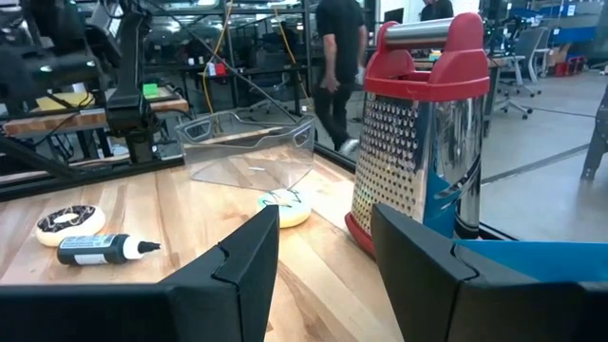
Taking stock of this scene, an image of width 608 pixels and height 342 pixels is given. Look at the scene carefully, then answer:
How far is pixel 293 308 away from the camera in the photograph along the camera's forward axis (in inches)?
12.02

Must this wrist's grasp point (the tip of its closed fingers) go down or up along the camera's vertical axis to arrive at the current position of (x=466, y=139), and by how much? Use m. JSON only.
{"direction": "up", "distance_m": 0.047}

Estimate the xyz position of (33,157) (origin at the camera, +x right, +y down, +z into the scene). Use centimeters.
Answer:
(-51.6, -2.6, 58.5)

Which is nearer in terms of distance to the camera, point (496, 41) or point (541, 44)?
point (496, 41)

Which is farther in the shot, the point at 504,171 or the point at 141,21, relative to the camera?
the point at 504,171

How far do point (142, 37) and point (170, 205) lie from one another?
1.345ft

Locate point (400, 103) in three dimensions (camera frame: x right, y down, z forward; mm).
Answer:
(91, -63, 289)

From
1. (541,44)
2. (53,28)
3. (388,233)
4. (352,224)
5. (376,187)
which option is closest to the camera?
(388,233)

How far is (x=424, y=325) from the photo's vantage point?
7.2cm

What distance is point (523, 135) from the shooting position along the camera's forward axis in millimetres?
3399

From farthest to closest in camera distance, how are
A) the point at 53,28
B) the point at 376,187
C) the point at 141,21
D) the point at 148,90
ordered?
the point at 148,90 > the point at 141,21 > the point at 53,28 > the point at 376,187

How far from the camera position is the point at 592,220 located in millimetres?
1859

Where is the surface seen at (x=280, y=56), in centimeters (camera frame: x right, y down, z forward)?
(-31.3, -156.8, 424.6)

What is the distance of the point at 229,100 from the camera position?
4.385 meters

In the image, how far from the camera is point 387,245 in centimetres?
9.1

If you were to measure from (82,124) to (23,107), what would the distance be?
435 millimetres

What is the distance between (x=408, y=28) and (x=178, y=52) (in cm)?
440.9

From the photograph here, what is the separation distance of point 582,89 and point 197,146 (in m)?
6.066

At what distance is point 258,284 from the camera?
76 mm

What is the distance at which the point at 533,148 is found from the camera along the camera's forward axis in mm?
3020

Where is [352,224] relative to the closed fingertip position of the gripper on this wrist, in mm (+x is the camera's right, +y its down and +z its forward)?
(52, 50, 282)

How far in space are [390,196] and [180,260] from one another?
0.877 feet

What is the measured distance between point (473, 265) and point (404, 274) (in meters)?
0.020

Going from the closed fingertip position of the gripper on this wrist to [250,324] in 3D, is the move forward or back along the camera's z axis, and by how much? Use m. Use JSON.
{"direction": "back", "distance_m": 0.040}

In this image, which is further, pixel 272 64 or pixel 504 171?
pixel 272 64

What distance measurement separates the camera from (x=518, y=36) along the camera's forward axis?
13.983 feet

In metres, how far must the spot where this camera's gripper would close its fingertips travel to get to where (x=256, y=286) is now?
0.043
